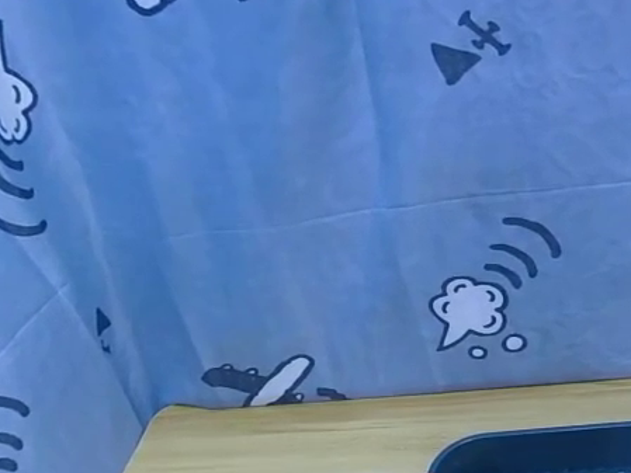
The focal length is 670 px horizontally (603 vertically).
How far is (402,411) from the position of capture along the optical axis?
671 millimetres

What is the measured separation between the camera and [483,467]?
1.778 feet

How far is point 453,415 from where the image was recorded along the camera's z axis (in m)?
0.64

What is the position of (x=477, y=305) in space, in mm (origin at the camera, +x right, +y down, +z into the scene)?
(150, 71, 606)

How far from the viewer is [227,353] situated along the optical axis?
0.69 meters

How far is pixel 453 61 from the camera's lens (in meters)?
0.50

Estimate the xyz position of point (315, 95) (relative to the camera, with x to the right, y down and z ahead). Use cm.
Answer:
(0.3, -11.7, 53.6)

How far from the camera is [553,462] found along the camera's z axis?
20.78 inches

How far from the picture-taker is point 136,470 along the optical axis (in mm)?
682

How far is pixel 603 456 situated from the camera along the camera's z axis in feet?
1.68

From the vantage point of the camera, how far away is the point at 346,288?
24.54 inches

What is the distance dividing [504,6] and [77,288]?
0.45 meters

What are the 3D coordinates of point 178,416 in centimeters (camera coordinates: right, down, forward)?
(-14.5, 21.7, 75.1)
